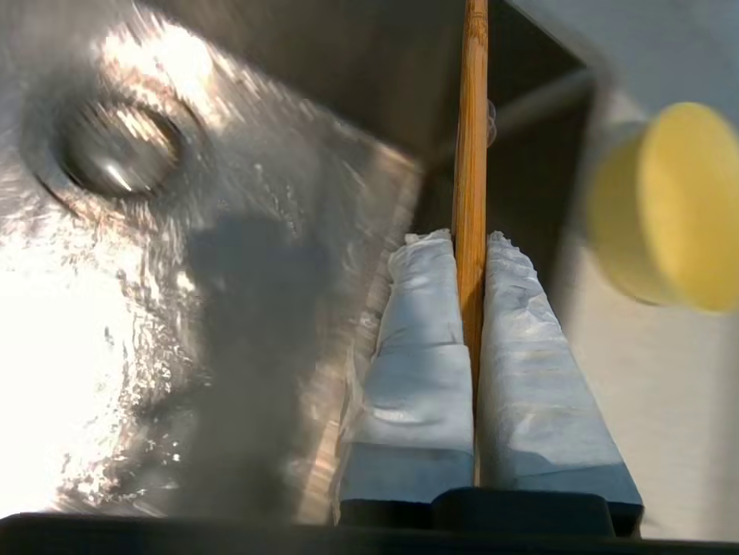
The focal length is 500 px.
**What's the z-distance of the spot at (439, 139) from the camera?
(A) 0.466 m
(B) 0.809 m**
A

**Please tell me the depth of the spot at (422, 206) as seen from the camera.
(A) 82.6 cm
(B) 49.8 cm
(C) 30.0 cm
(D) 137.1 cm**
B

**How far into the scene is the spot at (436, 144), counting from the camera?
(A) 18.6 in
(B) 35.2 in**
A

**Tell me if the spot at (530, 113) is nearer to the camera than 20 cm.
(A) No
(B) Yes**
A

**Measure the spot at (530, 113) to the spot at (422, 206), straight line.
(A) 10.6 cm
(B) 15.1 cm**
B

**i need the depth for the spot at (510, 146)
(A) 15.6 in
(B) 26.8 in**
A

